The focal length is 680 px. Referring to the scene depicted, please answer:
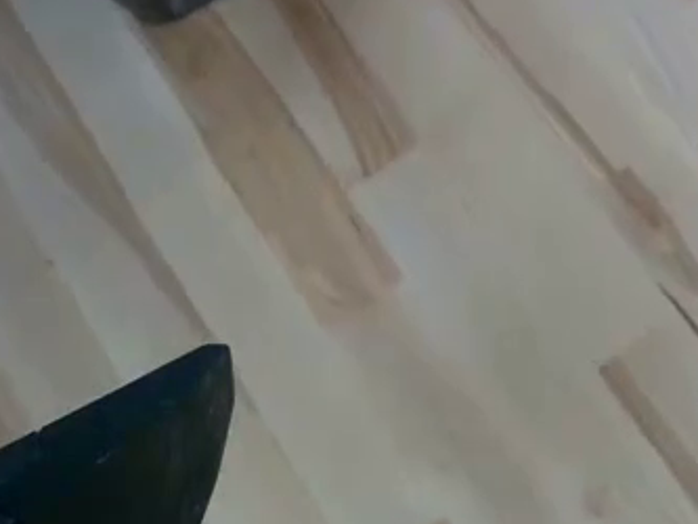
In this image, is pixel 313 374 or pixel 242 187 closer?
pixel 313 374

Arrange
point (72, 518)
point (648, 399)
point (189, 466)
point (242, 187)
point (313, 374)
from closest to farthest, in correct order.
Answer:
point (72, 518) → point (189, 466) → point (648, 399) → point (313, 374) → point (242, 187)

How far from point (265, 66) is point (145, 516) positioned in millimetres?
287

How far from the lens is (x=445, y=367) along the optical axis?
0.296m

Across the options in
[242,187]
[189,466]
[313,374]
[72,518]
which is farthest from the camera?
[242,187]

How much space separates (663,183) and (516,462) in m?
0.138

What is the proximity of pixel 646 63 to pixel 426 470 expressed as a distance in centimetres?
20.9

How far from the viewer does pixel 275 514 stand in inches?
11.76

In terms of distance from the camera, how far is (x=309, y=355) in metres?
0.309

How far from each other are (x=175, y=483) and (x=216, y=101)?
0.277m

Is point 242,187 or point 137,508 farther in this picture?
point 242,187

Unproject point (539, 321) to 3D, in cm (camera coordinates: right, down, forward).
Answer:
(8.3, 2.6, 29.1)

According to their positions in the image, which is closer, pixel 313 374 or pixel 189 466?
pixel 189 466

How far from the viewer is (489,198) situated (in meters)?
0.306

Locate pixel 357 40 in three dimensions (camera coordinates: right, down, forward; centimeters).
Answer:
(0.5, -10.7, 33.3)

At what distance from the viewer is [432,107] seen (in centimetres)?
31.9

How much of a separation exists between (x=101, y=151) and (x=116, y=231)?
0.042m

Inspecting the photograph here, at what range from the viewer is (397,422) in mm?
296

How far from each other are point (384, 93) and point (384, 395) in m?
0.141

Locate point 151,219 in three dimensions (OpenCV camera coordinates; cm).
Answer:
(-9.2, -2.0, 33.7)

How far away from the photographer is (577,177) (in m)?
0.299

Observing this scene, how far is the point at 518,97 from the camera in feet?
1.022

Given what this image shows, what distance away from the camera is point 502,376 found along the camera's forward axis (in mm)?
290
